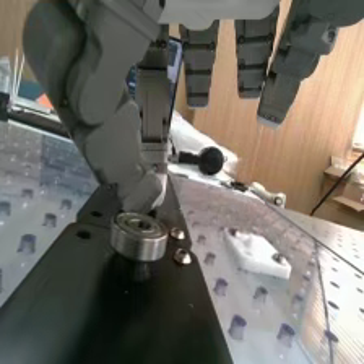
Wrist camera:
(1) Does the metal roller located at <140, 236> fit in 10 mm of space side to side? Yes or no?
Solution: No
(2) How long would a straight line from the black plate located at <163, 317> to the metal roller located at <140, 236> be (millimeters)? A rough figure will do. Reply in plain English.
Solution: Estimated: 23 mm.
